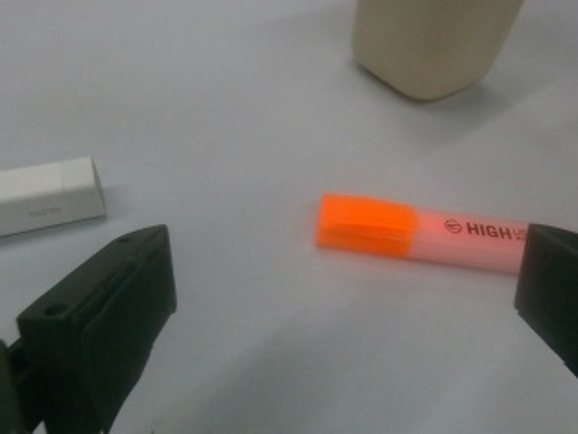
Prompt: Point [264, 348] is how far from the camera?
(A) 5.5 inches
(B) 3.9 inches
Response: (A)

Prompt: What's the depth of point [112, 366] in this frame?
(A) 0.7 inches
(B) 1.3 inches
(C) 5.0 inches
(D) 2.6 inches
Response: (D)

Prompt: Tell me which of point [111, 254] and point [380, 47] sits nearer to the lens.
(A) point [111, 254]
(B) point [380, 47]
Response: (A)

Prompt: Am I right that point [239, 395] is closer to the camera than point [230, 172], or not?
(A) Yes
(B) No
Response: (A)

